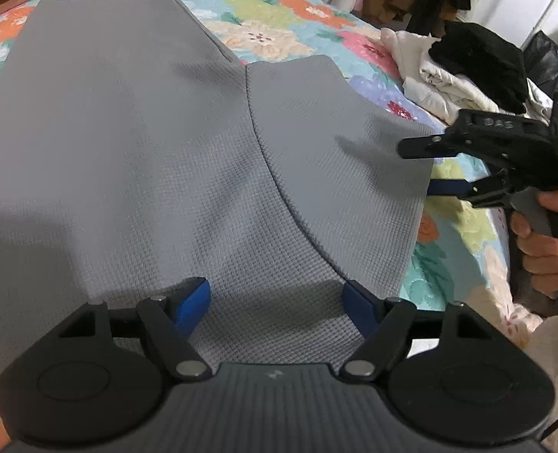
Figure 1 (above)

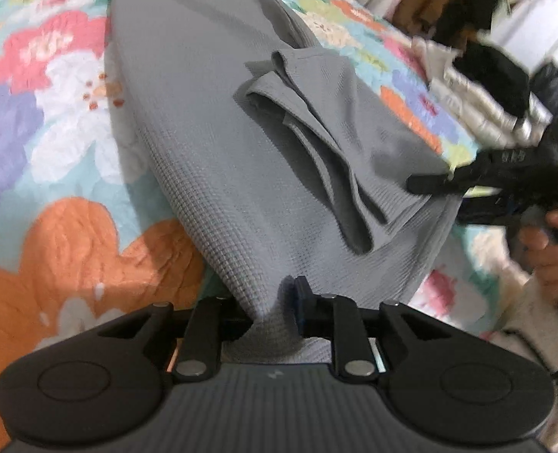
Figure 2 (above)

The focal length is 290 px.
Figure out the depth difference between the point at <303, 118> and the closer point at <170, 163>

approximately 2.4 inches

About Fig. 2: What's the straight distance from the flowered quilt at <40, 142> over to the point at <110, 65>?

approximately 3.8 inches

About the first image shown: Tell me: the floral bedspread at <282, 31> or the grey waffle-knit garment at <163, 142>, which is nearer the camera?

the grey waffle-knit garment

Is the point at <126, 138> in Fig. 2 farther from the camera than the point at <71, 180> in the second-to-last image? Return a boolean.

true

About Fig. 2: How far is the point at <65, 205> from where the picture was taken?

approximately 5.3 inches

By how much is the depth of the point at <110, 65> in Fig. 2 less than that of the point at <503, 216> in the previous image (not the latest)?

4.5 inches

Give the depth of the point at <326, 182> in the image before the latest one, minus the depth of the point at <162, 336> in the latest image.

5.1 inches

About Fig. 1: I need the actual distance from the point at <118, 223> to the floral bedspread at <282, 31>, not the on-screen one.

approximately 15.3 inches

